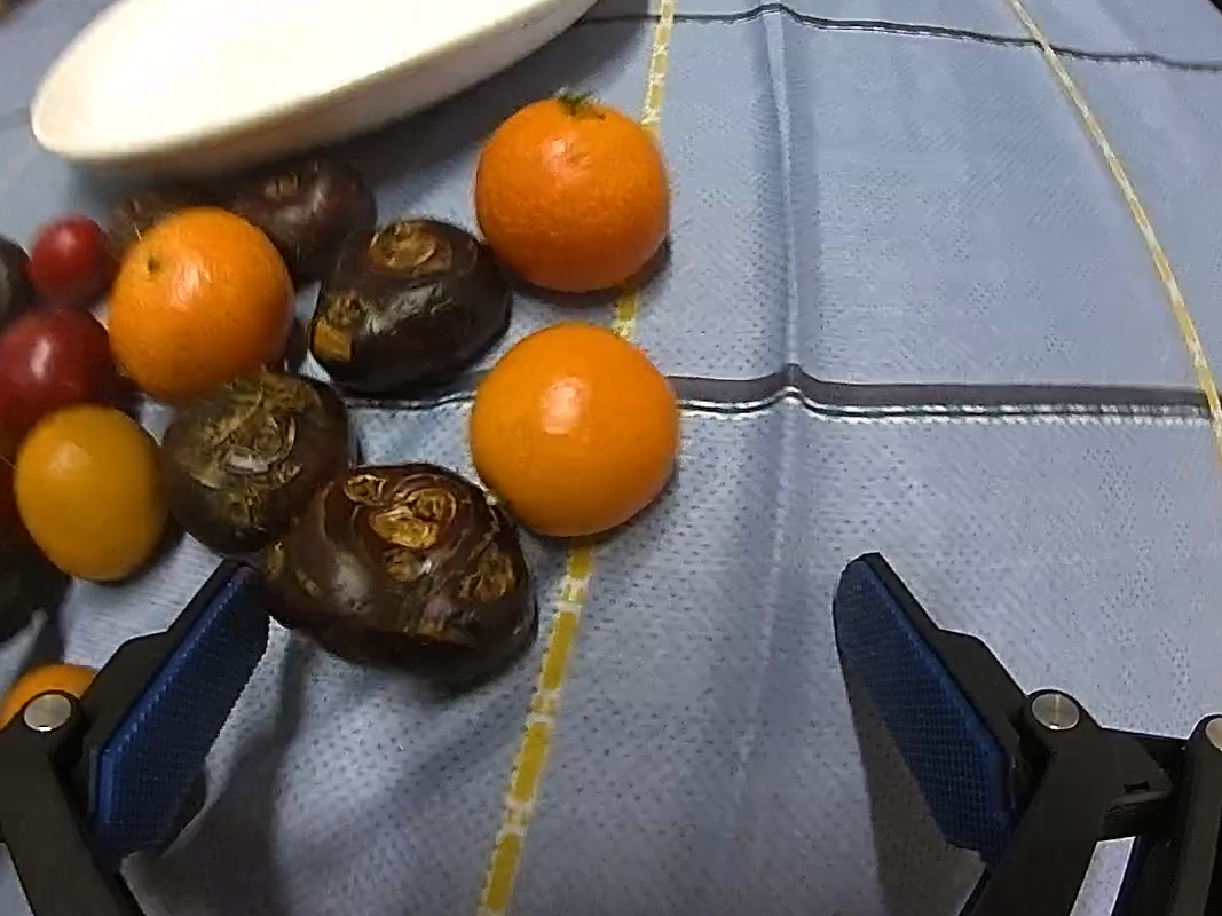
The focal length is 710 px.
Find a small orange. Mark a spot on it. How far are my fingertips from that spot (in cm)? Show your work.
Where the fingertips would meet: at (560, 559), depth ≈ 12.9 cm
Small orange: at (572, 429), depth ≈ 10.9 cm
Ahead = object depth - fingertip depth = 10.9 - 12.9 = -2.0 cm
Right of the fingertips ≈ 0.2 cm
Down from the fingertips ≈ -2.6 cm
Distance = √(ahead² + right² + down²) = √((-2.0)² + 0.2² + (-2.6)²) = 3.3 cm
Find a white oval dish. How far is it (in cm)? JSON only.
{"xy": [343, 15], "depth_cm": 26.8}
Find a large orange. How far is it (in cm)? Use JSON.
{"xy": [203, 300], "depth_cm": 13.7}
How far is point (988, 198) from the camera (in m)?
0.165
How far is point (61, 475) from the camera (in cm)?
11.7
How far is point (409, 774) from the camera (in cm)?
10.7
